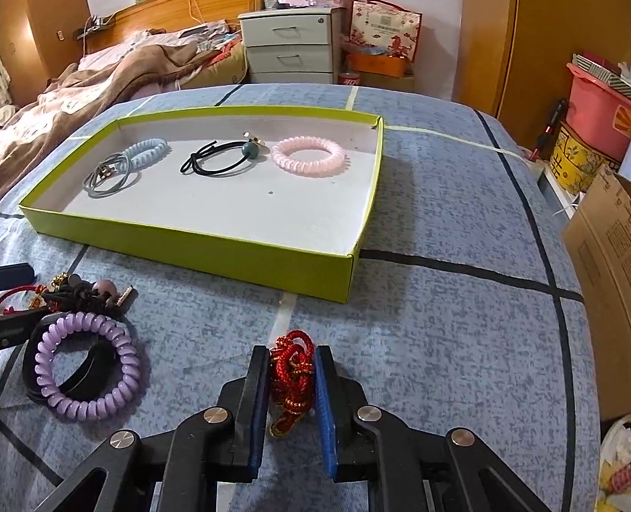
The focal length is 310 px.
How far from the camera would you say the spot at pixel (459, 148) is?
Roughly 9.8 inches
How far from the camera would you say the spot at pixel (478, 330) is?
Roughly 5.2 inches
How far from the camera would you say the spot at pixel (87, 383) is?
Roughly 4.1 inches
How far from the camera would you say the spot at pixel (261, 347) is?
Roughly 4.4 inches
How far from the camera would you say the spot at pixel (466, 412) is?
Roughly 4.2 inches
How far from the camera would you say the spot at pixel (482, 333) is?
Roughly 5.1 inches
